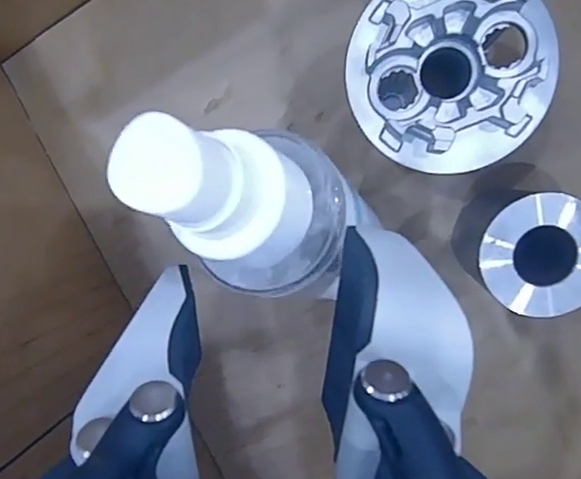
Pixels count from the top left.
I need to know if the point at (152,156) is closer than 100 mm to the camera. True or false?
Answer:
True.
Answer this for the image: the point at (574,53) closer to the camera than the point at (447,328)? True or false?
Answer:
False.
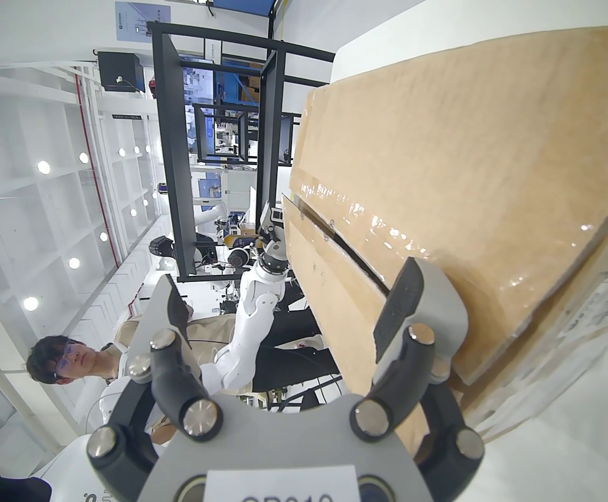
I need to know if the point at (362,343) is closer than 70 mm to the camera. True or false?
Answer:
False.
Answer this for the image: the point at (80,465) closer to the camera than the point at (442,379)? True or false?
Answer:
False.
